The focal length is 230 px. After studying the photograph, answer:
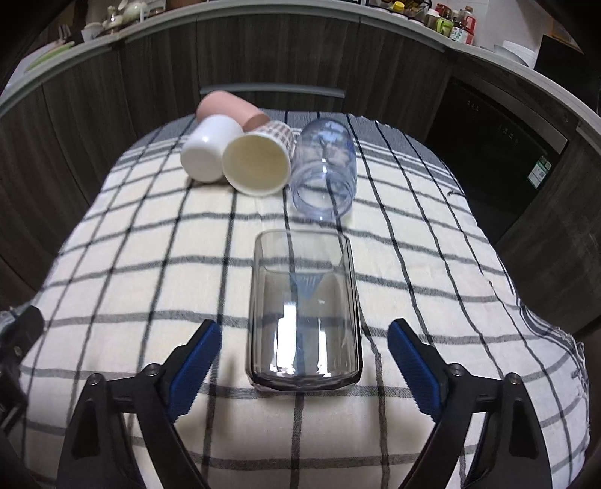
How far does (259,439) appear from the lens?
0.114m

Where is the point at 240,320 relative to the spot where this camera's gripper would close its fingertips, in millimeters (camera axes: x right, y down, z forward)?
(-49, 10, 35)

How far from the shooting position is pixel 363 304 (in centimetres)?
18.2

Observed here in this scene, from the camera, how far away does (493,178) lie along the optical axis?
1.594ft

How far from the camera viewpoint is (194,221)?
0.708 ft

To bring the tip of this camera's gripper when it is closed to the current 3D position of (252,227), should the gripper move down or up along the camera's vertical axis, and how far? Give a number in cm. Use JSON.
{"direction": "up", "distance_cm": 6.7}

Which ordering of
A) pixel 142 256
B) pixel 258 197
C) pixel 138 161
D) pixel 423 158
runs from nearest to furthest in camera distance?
pixel 142 256 < pixel 258 197 < pixel 138 161 < pixel 423 158

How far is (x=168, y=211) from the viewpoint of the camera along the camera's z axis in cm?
21.9

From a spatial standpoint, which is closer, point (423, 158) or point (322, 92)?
point (423, 158)

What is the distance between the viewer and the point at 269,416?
0.125 meters

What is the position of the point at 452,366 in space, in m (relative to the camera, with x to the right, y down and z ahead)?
(0.056, 0.040, 0.066)

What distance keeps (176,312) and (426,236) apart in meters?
0.261

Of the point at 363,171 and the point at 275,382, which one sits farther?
the point at 363,171

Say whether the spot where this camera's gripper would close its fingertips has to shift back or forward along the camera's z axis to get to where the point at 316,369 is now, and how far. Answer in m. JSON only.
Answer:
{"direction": "back", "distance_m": 0.026}

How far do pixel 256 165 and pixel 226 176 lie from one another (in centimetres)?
3.8

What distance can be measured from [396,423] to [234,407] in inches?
4.41

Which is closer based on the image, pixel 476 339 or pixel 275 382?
pixel 275 382

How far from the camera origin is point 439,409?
54 millimetres

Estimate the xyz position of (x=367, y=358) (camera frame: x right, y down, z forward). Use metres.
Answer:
(0.047, 0.073, 0.154)

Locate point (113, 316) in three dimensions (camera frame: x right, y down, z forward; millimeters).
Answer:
(-163, 49, 142)

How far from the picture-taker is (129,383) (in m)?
0.056

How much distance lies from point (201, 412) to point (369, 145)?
1.352ft

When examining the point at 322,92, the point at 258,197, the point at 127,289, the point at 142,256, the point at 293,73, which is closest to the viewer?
the point at 127,289

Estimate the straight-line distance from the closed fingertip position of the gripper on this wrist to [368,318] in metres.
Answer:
0.069

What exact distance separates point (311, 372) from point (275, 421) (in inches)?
2.33

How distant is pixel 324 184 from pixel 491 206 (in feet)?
2.100

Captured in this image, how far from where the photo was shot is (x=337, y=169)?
192mm
